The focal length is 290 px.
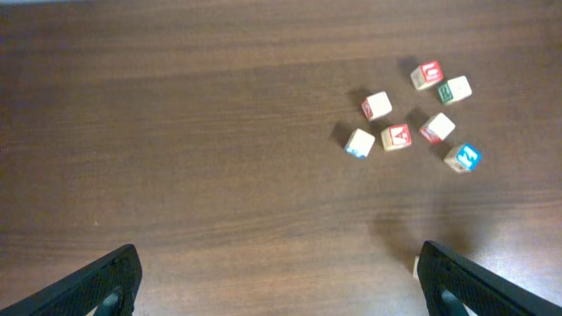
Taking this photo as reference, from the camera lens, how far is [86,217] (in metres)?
0.42

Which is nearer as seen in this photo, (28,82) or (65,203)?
(65,203)

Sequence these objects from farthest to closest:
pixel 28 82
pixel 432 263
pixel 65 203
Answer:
pixel 28 82 > pixel 65 203 > pixel 432 263

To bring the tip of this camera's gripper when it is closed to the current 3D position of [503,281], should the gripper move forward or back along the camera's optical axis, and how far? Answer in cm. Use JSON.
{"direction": "back", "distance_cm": 2.9}

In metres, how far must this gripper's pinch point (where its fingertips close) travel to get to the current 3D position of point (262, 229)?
0.34

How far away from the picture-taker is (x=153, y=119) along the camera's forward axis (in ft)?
1.47

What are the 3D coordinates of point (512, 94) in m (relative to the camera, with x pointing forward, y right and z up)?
(0.473, 0.386, 0.108)

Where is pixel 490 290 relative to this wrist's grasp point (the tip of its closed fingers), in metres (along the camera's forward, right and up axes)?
(-0.031, 0.048, 0.004)

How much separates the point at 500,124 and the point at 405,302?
1.068ft

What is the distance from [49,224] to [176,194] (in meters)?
0.19

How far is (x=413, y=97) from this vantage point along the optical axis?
0.47m

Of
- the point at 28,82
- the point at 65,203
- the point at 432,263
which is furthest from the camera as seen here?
the point at 28,82

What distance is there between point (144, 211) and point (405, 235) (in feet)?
1.30

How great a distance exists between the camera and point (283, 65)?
468 millimetres

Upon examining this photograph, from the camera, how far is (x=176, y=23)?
474 mm

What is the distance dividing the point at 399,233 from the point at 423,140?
15.2cm

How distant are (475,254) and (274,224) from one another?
311 millimetres

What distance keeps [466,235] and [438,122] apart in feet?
0.59

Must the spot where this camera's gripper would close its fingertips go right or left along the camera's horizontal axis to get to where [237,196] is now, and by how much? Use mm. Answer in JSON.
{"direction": "left", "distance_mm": 67}

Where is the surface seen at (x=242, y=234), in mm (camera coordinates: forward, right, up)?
(425, -59, -114)

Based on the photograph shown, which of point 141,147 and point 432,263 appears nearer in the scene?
point 432,263

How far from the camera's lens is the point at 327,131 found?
0.45m

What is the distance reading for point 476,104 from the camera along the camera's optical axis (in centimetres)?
46.8

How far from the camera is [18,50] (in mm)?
458

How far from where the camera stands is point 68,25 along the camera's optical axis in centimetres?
46.8

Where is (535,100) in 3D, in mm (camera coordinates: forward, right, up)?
(472, 424, 97)

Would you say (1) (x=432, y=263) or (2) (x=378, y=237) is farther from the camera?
(2) (x=378, y=237)
